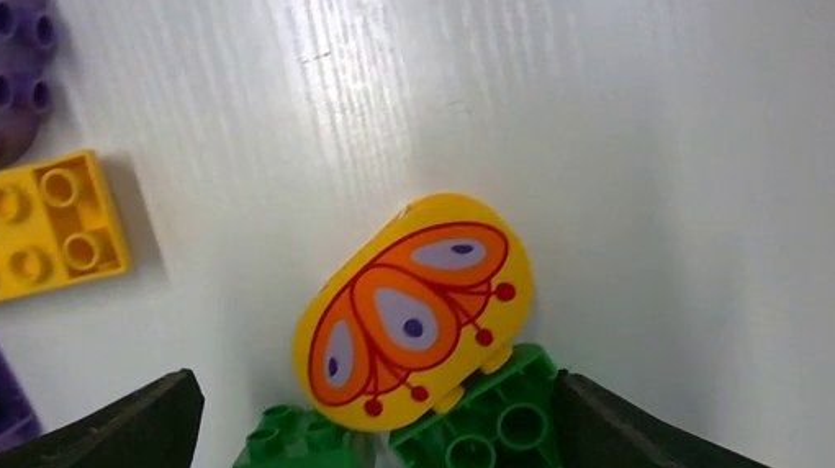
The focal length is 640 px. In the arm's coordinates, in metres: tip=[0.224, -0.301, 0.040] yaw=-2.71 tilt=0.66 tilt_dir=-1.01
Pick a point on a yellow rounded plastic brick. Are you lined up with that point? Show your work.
Yellow rounded plastic brick: at (426, 306)
Going straight down, the gripper lands at: (376, 383)
Gap right in the picture ~ 0.012 m
Gap up in the picture ~ 0.019 m
Picture right, in the arm's axes = (cos(yaw), sin(yaw)) = (cos(-2.71), sin(-2.71)) = (-0.908, -0.418)
Picture up, in the arm's axes = (-sin(yaw), cos(yaw)) = (0.418, -0.908)
Move = gap right * picture right + gap up * picture up = 0.012 * (-0.908, -0.418) + 0.019 * (0.418, -0.908) = (-0.003, -0.022) m
Goal = tip + move = (0.224, -0.301) + (-0.003, -0.022) = (0.221, -0.323) m
Distance to move = sqrt((-0.003)**2 + (-0.022)**2) = 0.022 m
Lined up (within 0.02 m)? 0.022 >= 0.02, so no
